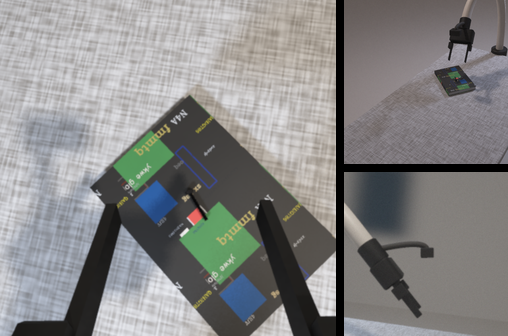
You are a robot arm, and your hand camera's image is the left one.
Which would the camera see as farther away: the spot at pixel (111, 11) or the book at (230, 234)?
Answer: The spot at pixel (111, 11).
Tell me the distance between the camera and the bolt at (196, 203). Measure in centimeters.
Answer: 21.6 cm.
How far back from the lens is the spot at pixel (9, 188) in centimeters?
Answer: 26.7 cm.
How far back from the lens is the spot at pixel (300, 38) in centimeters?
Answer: 24.6 cm.
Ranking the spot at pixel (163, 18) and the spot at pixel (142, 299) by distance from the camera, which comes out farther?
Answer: The spot at pixel (163, 18).
